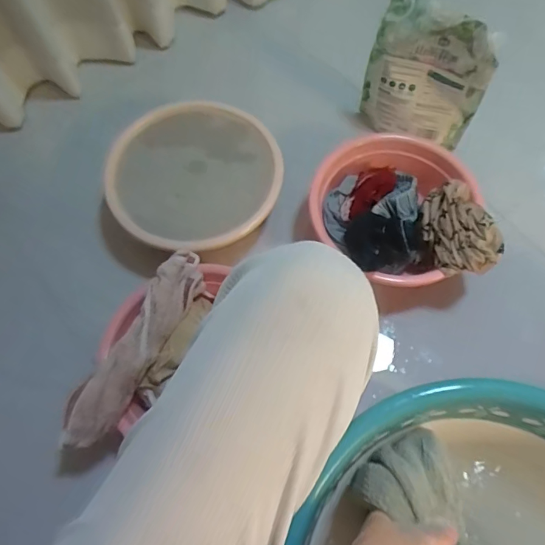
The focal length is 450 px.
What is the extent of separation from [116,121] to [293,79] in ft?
1.844

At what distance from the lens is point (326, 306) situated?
302 millimetres

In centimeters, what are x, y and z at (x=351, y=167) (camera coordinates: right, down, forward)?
(16.4, -21.6, 92.4)

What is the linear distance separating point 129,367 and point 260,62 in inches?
40.81

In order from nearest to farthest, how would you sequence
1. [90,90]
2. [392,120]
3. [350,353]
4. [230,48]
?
[350,353] < [392,120] < [90,90] < [230,48]

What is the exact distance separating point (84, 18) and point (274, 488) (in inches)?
43.67

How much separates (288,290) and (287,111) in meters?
1.268

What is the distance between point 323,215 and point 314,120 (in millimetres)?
765

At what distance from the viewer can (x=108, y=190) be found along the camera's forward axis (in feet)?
2.719

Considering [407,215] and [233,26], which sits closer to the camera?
[407,215]

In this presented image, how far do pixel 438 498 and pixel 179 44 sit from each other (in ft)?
3.870

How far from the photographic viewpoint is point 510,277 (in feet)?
2.782

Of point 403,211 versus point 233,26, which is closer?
point 403,211

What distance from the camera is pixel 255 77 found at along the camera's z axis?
1.346 metres

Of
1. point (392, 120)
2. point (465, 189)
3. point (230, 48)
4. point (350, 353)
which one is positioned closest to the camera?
point (350, 353)

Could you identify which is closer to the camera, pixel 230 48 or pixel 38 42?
pixel 38 42

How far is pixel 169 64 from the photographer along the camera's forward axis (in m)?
1.193

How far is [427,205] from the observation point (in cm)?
81.5

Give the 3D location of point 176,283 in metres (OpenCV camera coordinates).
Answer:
(-0.150, 0.018, 0.698)

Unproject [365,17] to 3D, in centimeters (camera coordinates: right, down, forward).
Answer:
(27.9, -76.8, 134.8)

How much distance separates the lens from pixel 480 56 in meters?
0.768

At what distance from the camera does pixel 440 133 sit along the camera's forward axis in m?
0.941

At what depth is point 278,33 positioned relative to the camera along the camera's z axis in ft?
4.244
